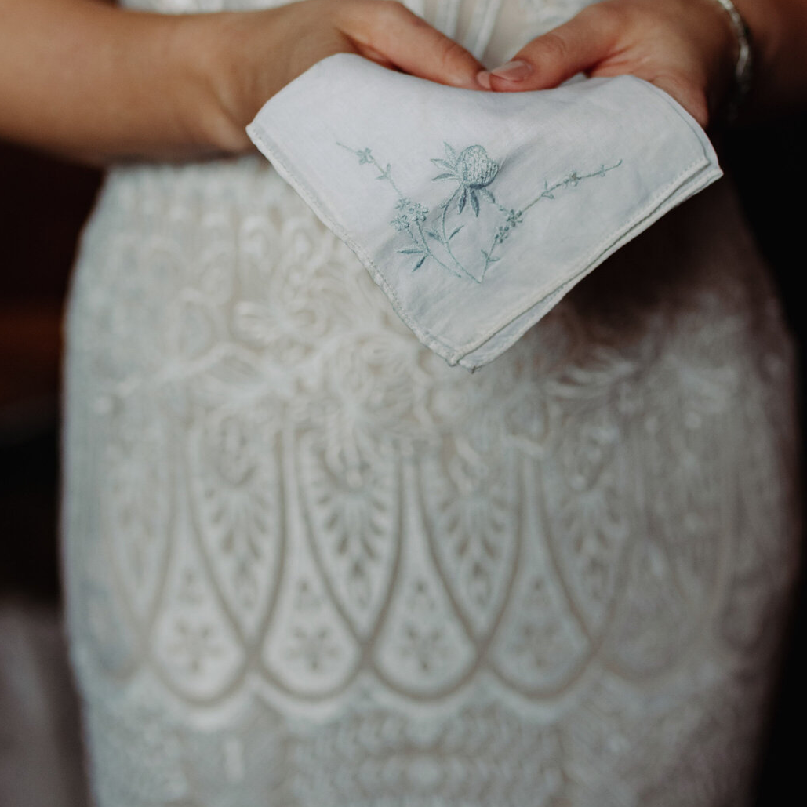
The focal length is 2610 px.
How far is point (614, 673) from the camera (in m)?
1.147
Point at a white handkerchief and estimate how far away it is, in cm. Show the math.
Pixel: (481, 187)
Edges: (263, 154), (714, 179)
Apparent span = sqrt((714 - 263)^2 + (179 - 154)^2) = 452 px
Actual span ≈ 15.7 cm
Depth = focal length * actual span / apparent span = 2610 * 15.7 / 452 = 90.7 cm
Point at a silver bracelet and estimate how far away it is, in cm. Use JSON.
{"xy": [740, 46], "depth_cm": 104.3}
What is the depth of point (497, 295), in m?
0.909
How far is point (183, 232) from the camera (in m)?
1.116
